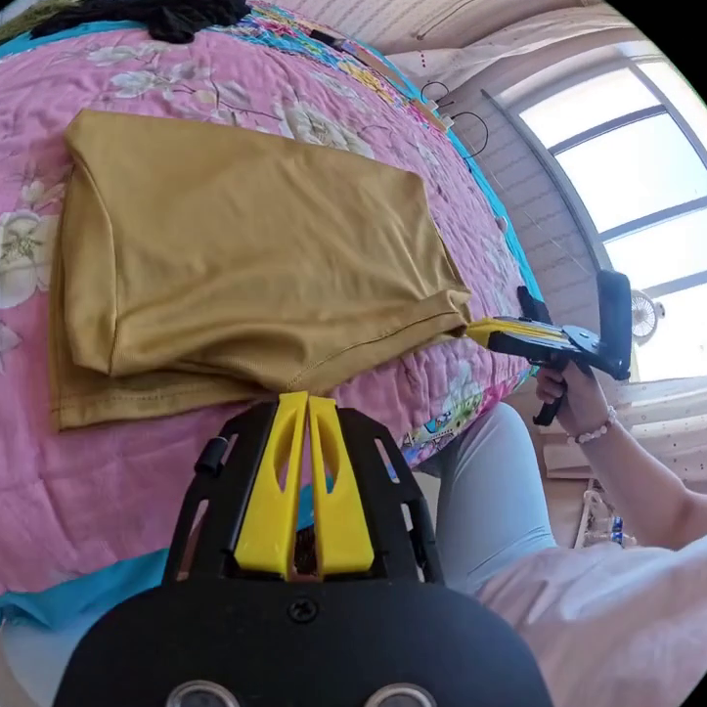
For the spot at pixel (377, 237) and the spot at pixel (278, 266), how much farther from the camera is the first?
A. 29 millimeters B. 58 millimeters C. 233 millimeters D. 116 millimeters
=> D. 116 millimeters
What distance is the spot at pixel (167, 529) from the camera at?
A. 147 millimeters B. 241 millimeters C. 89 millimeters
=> A. 147 millimeters
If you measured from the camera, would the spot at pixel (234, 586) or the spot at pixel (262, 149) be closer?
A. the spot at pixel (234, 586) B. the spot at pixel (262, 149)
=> A. the spot at pixel (234, 586)
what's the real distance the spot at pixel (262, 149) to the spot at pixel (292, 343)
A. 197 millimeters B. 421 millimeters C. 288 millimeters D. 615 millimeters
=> C. 288 millimeters
